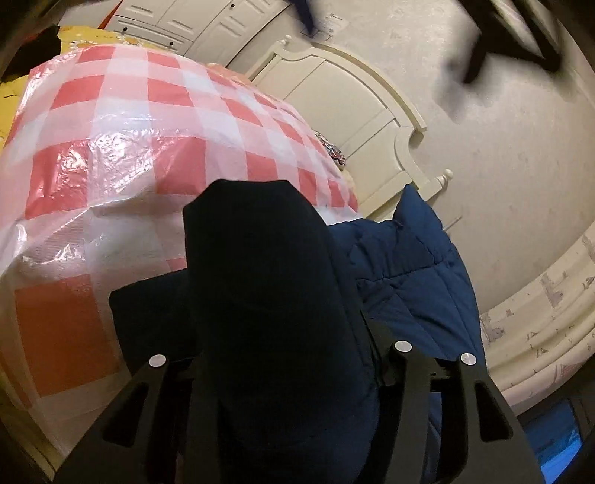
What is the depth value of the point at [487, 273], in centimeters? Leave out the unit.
92.7

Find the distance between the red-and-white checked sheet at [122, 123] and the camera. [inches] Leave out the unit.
5.3

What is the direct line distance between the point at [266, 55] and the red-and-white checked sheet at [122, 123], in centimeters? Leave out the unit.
181.2

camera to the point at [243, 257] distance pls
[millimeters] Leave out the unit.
78

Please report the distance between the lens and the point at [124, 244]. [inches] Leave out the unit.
4.7

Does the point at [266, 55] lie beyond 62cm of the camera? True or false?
True

